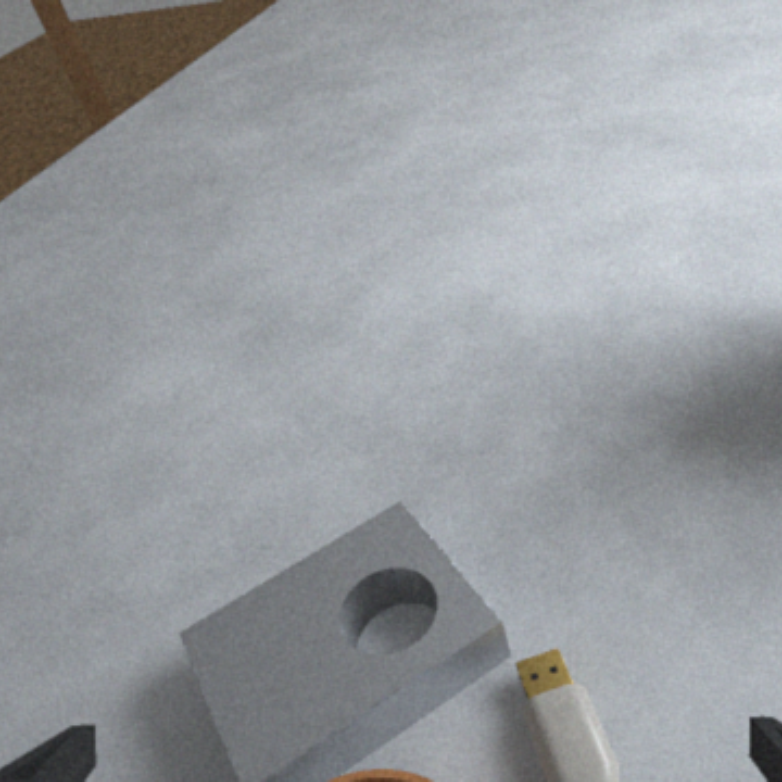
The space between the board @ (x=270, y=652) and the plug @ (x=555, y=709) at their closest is 0.6 cm.
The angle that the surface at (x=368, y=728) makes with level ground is 90 deg.
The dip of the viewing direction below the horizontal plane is 38 deg.
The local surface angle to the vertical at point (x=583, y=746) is 88 deg.
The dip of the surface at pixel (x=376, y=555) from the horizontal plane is 0 deg.
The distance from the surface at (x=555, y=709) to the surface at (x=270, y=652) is 7.7 cm.
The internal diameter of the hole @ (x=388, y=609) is 2.8 cm.
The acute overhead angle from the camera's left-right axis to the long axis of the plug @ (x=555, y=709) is 79 deg.
